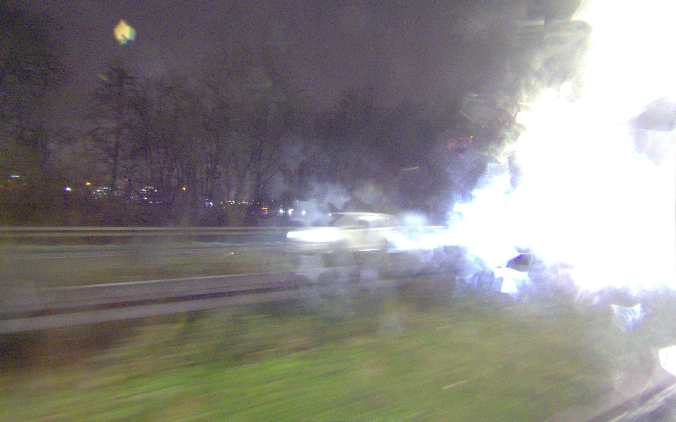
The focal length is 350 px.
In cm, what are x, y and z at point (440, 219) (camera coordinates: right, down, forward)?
(695, 38, 2416)

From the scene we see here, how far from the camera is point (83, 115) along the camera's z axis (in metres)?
31.2

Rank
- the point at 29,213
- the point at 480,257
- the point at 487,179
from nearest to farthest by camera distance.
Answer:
the point at 480,257 < the point at 29,213 < the point at 487,179

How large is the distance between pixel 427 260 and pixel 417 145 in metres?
26.9

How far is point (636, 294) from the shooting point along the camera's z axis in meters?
5.94

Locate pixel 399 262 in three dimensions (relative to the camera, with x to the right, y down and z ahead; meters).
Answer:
(0.74, 0.59, 4.34)

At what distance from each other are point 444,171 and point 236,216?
15.5 meters

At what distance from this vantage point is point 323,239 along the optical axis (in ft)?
36.9

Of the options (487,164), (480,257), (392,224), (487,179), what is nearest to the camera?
(480,257)

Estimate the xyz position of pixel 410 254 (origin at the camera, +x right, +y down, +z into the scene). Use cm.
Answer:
(100, 56, 498)

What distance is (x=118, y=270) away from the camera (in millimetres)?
11792

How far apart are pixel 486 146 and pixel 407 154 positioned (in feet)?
18.8

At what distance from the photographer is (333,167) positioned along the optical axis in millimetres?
32440

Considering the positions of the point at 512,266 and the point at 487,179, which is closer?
the point at 512,266

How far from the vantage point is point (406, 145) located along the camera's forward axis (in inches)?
994

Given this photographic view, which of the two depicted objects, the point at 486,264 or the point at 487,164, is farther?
the point at 487,164

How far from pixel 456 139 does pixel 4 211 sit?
2502cm

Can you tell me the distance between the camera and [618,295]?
5.70 meters

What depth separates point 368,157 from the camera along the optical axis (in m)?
32.1

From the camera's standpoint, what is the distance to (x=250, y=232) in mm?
16763

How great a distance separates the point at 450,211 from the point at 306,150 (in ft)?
36.1

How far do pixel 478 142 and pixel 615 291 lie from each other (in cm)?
2647

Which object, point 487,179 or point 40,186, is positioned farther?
point 487,179
